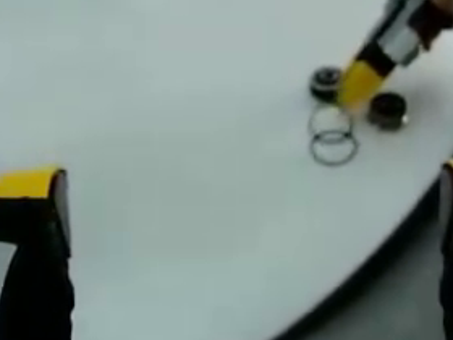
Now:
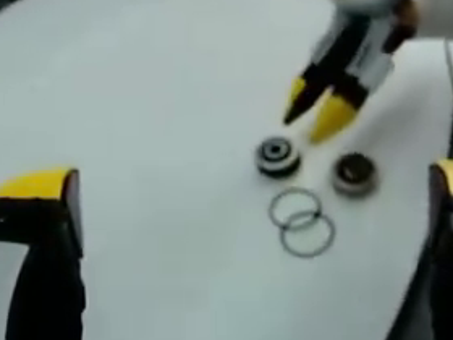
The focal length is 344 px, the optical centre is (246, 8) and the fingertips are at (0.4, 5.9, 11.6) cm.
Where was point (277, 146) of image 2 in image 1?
[331, 73]
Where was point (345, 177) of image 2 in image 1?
[378, 109]
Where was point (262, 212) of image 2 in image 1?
[302, 126]
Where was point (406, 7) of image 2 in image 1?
out of view
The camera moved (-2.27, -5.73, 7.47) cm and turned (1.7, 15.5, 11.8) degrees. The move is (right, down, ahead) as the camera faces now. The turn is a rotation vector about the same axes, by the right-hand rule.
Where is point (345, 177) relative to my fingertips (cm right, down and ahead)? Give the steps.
Same point in image 1: (378, 109)
Lens distortion: too large to triangulate
Estimated depth ≈ 26.0 cm
Right of the camera ≈ 8.5 cm
Down from the camera ≈ 14.5 cm
Offset = (right, down, depth) − fingertips = (8.5, 14.5, 26.0) − (0.4, 5.9, 11.6) = (8.1, 8.6, 14.4) cm
Between the fingers? no
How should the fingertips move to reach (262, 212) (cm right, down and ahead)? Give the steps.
Same point in image 1: (302, 126)
Lens distortion: too large to triangulate
Estimated depth ≈ 26.4 cm
Right of the camera ≈ 1.4 cm
Down from the camera ≈ 18.0 cm
Offset = (right, down, depth) − fingertips = (1.4, 18.0, 26.4) − (0.4, 5.9, 11.6) = (1.0, 12.1, 14.8) cm
Between the fingers? no
